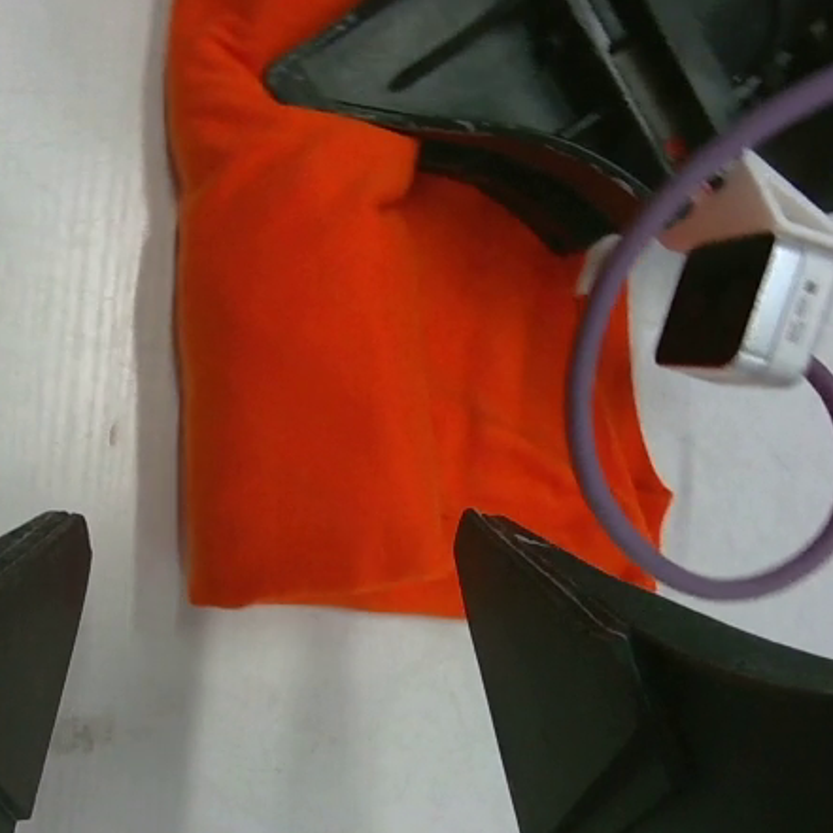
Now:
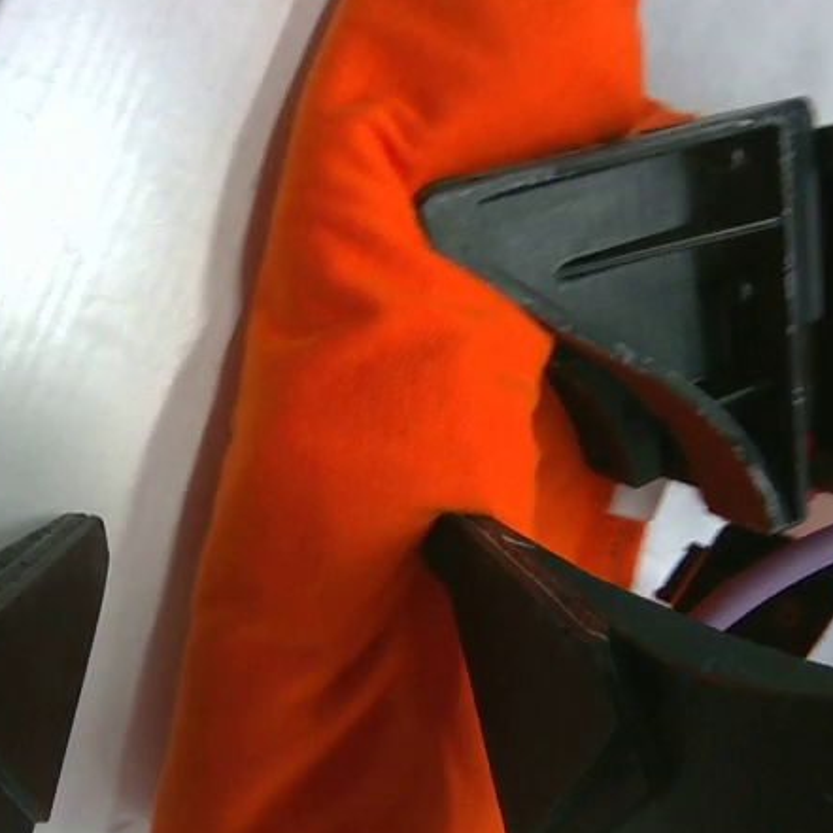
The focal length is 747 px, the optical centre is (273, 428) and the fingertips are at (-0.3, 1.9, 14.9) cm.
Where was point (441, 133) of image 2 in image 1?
[261, 23]
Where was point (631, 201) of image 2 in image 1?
[434, 11]
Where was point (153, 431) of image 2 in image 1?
[137, 314]
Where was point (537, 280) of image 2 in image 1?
[376, 98]
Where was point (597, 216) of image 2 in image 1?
[410, 33]
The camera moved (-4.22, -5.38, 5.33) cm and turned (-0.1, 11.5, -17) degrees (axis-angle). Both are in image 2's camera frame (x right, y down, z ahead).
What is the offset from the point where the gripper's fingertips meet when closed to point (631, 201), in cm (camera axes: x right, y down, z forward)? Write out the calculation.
In image 1: (434, 11)
Lens distortion: small
With the camera's turn undone = (434, 11) rotated by (0.1, -11.5, 17) degrees = (394, 66)
Shift in x = 394 - 631 = -237 px
Pixels from centre = 394 - 273 = 121 px
Depth = (focal length · move right - pixels from centre · move ahead) / shift = (747 · (-4.22) - 121 · 5.33) / (-237) = (-3152.34 - 644.93) / (-237) = -3797.27 / (-237) = 16.0 cm
Right of the camera = (x - centre x) · depth / focal length = (631 - 273) · 16.0 / 747 = 7.7 cm
Down from the camera = (y - centre y) · depth / focal length = (201 - 428) · 16.0 / 747 = -4.9 cm
Offset = (right, down, depth) - fingertips = (7.7, -4.9, 16.0) - (-0.3, 1.9, 14.9) = (8.0, -6.8, 1.1) cm
Between the fingers? no
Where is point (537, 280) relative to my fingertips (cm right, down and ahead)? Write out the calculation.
In image 1: (376, 98)
Lens distortion: small
With the camera's turn undone = (376, 98) rotated by (0.1, -11.5, 17) degrees = (318, 125)
Shift in x = 318 - 537 = -219 px
Pixels from centre = 318 - 273 = 45 px
Depth = (focal length · move right - pixels from centre · move ahead) / shift = (747 · (-4.22) - 45 · 5.33) / (-219) = (-3152.34 - 239.85) / (-219) = -3392.19 / (-219) = 15.5 cm
Right of the camera = (x - centre x) · depth / focal length = (537 - 273) · 15.5 / 747 = 5.5 cm
Down from the camera = (y - centre y) · depth / focal length = (280 - 428) · 15.5 / 747 = -3.1 cm
Offset = (right, down, depth) - fingertips = (5.5, -3.1, 15.5) - (-0.3, 1.9, 14.9) = (5.8, -5.0, 0.6) cm
Between the fingers? no
